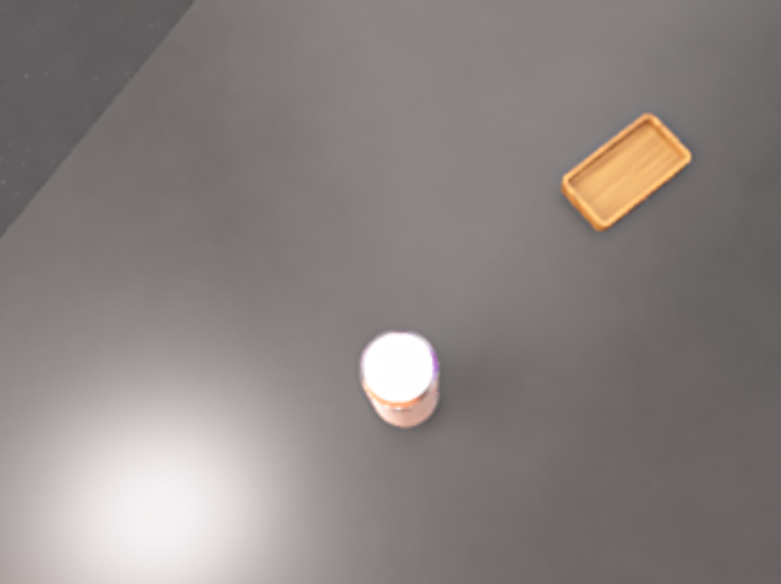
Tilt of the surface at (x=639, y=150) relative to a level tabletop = 0 degrees
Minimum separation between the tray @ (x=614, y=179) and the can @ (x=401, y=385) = 7.5 inches
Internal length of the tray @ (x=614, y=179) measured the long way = 3.9 inches
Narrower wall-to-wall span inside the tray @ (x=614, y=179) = 1.9 inches
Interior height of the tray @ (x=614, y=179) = 0.4 inches
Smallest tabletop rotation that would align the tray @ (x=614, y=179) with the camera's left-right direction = 38 degrees
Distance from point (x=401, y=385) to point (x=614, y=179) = 11.8 inches
